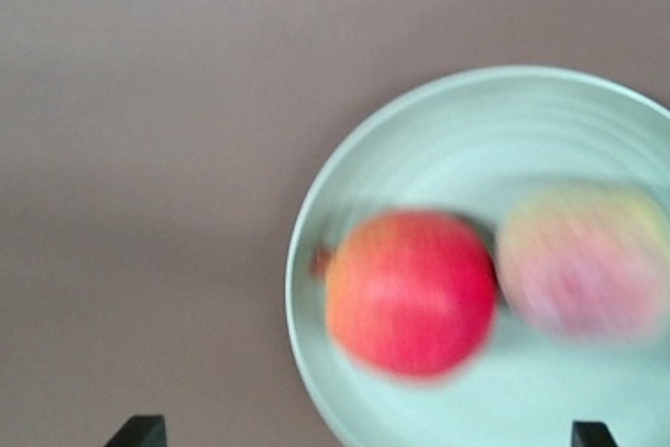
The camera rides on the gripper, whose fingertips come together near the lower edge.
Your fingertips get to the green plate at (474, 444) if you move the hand 4.0 centimeters to the right, 9.7 centimeters down and 18.3 centimeters forward.
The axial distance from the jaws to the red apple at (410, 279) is 12.2 centimeters.
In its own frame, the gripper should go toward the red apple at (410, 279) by 0.8 centimeters to the right and 0.7 centimeters up.
